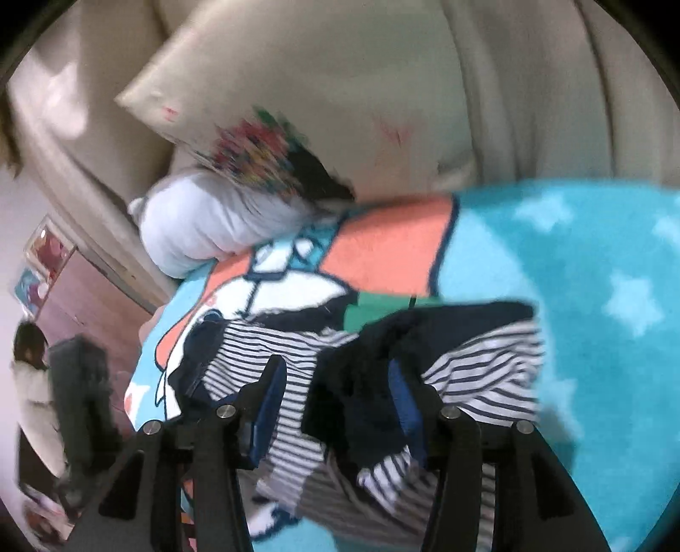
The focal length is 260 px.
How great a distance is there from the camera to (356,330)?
180 mm

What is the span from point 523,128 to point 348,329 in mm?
256

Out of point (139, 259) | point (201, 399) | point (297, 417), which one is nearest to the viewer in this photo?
point (297, 417)

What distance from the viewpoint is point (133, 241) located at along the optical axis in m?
0.494

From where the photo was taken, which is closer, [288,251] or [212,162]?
[212,162]

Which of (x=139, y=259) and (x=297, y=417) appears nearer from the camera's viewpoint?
(x=297, y=417)

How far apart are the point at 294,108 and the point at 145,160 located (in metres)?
0.413

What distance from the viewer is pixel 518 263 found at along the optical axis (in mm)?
160

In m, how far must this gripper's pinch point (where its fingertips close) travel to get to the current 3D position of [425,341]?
0.048

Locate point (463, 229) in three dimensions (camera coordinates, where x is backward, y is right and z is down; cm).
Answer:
(-20.4, 11.1, -5.5)

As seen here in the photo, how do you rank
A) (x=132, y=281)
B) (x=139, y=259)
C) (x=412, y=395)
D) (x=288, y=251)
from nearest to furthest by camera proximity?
(x=412, y=395), (x=288, y=251), (x=139, y=259), (x=132, y=281)

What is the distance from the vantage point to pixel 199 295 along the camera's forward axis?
0.433 meters

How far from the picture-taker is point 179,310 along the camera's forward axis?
0.445 m

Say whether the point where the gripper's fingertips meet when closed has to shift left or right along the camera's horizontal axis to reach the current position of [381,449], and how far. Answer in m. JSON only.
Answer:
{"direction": "right", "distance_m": 0.023}

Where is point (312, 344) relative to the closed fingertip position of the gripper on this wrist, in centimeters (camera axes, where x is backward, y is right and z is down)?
(-7.0, -2.0, 0.4)

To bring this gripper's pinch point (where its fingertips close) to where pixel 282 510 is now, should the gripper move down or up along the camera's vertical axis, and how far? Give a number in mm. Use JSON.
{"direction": "down", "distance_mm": 116}

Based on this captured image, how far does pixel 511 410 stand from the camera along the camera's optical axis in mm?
98

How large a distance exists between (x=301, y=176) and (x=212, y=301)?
0.834 ft

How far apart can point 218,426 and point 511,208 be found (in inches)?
10.06

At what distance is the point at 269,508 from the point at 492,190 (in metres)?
0.340

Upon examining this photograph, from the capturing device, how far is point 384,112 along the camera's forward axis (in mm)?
163

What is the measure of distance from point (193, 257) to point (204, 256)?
0.031m

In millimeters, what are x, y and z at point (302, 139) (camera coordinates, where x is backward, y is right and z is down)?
(-193, -29, -129)

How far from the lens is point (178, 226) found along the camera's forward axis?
1.170 ft

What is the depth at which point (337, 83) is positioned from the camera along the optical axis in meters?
0.142

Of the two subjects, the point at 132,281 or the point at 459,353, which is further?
the point at 132,281

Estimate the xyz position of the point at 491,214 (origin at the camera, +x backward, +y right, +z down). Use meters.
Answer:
(-0.197, 0.138, -0.070)
